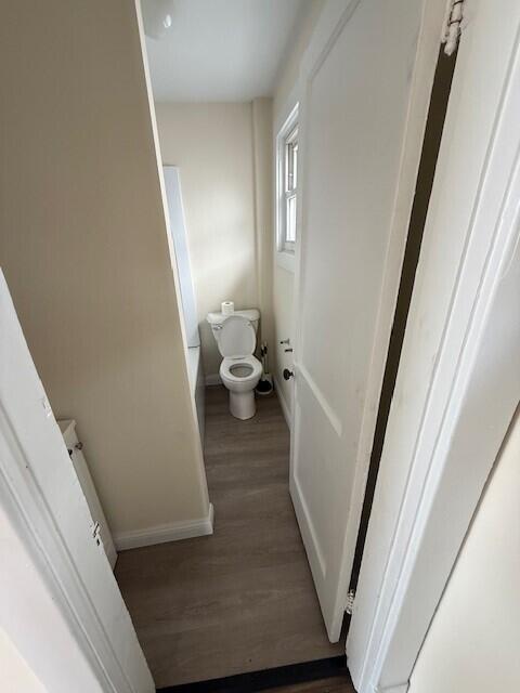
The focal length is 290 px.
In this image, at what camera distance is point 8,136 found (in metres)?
0.79

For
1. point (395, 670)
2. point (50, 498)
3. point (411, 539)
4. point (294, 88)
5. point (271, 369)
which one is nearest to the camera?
point (50, 498)

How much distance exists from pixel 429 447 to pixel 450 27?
67 centimetres

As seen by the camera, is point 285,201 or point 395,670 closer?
point 395,670

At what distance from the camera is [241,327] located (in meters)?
2.54

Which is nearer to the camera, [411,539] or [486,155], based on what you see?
[486,155]

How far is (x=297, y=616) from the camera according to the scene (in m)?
1.14

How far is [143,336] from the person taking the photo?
1064 mm

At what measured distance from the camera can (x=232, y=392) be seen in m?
2.33

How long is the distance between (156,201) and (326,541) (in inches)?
51.8

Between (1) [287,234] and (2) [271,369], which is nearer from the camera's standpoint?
(1) [287,234]

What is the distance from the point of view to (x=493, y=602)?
0.56m

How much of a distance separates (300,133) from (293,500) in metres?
1.71

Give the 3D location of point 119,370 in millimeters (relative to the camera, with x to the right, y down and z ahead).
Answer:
(-536, 93, 1098)

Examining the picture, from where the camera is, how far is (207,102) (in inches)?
84.0

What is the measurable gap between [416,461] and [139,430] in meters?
1.05

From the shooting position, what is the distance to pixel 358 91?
0.64 m

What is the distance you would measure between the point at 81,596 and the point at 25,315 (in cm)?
85

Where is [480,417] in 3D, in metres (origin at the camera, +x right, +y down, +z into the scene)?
(0.37, 0.12, 0.49)

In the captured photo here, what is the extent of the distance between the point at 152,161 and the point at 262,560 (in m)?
1.67

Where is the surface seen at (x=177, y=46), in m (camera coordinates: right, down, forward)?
(-0.44, -1.60, 1.53)

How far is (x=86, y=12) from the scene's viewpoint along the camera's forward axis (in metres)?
0.73

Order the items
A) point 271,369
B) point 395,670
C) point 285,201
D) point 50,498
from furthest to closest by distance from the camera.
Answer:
point 271,369 → point 285,201 → point 395,670 → point 50,498
